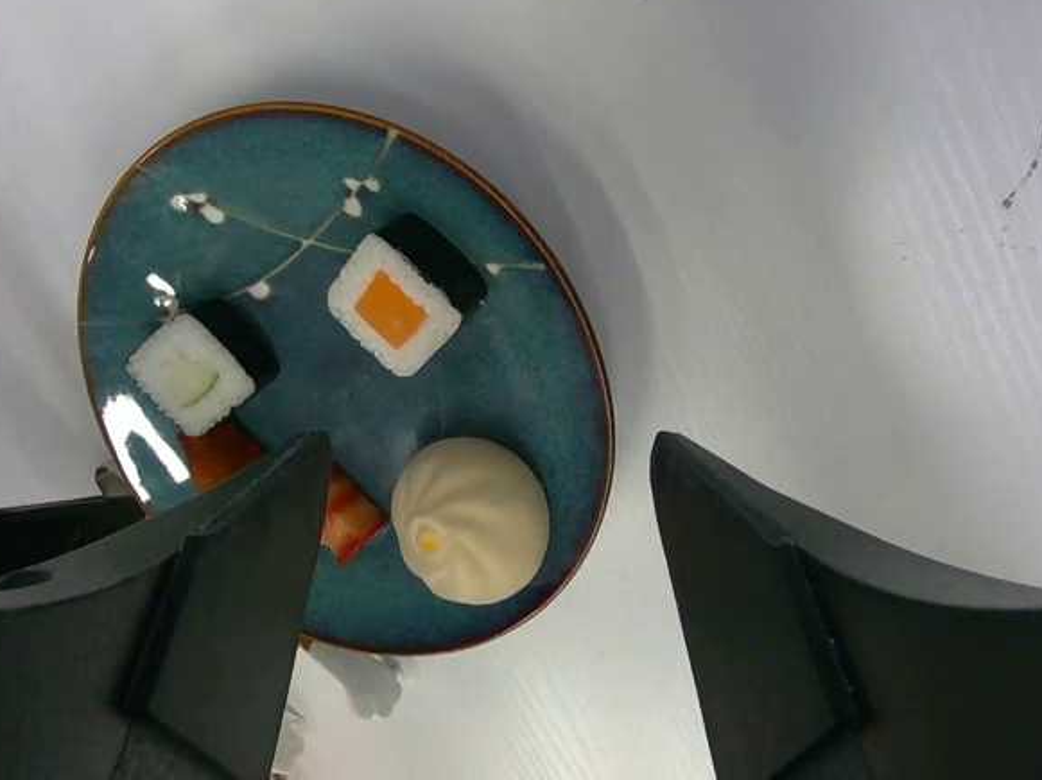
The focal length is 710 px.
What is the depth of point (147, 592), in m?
0.074
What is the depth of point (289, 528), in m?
0.122
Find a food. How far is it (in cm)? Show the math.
Location: (467, 510)
Opposite edges: (470, 438), (470, 603)
Size in pixels = 603 - 438 = 165 px
Real size ≈ 5.6 cm
Depth = focal length · real size / size in pixels = 710 · 5.6 / 165 = 24.1 cm
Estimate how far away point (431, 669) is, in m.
0.321
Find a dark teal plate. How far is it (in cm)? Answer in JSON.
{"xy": [515, 381], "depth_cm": 24.1}
